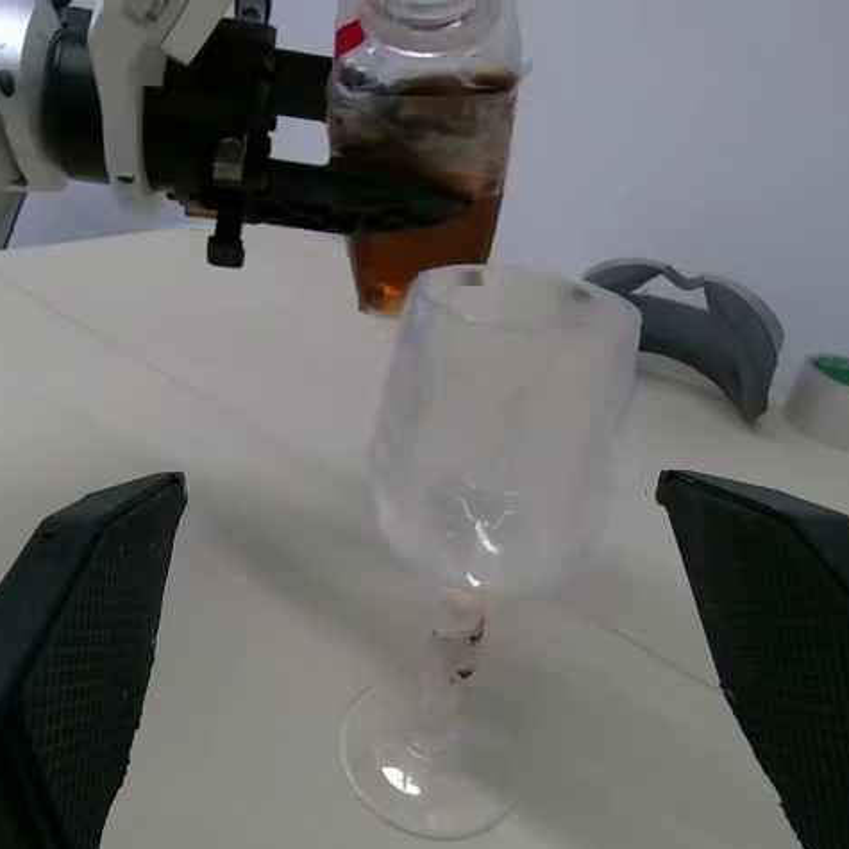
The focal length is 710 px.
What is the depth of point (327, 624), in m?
0.299
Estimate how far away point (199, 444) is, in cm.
41.9
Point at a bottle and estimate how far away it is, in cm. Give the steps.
Location: (422, 136)
Endpoints: (331, 157), (508, 157)
Size in pixels = 508 - 331 = 177 px
Real size ≈ 5.7 cm
Depth = focal length * real size / size in pixels = 710 * 5.7 / 177 = 22.9 cm
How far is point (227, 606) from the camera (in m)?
0.302
